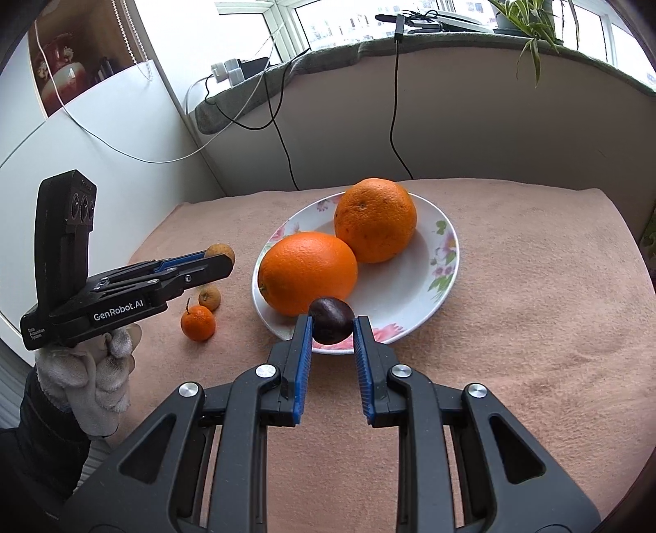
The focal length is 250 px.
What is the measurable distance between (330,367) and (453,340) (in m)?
0.09

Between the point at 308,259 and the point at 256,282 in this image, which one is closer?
the point at 308,259

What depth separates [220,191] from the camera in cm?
65.8

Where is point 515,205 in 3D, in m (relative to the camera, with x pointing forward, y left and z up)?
(0.222, -0.207, 0.060)

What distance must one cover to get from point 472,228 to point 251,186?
1.736 feet

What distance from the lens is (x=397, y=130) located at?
1.251ft

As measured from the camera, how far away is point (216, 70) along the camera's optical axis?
396 mm

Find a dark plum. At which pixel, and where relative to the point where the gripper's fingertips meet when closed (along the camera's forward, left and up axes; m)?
(331, 320), offset (-0.010, 0.000, 0.007)

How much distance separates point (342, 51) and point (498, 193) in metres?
0.32

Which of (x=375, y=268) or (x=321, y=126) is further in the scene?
(x=321, y=126)

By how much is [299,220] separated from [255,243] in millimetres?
82

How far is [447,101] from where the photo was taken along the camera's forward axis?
1.031ft

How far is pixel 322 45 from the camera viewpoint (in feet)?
2.91

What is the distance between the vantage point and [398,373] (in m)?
0.07

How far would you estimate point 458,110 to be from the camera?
0.32 m

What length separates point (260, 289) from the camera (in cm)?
17.6

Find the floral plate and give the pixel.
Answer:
(414, 287)

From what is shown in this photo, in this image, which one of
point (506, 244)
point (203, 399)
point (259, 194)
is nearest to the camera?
point (203, 399)

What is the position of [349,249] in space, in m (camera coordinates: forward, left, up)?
(0.190, -0.015, 0.007)
